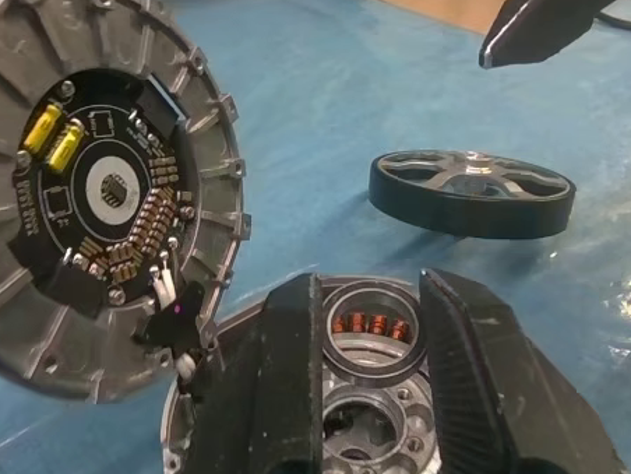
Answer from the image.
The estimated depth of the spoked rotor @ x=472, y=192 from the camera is 8.2 inches.
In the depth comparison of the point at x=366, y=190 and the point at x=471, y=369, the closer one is the point at x=471, y=369.
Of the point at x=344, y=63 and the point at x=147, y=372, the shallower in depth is the point at x=147, y=372.
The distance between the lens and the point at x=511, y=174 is 9.0 inches.
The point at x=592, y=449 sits 2.4 inches from the camera.
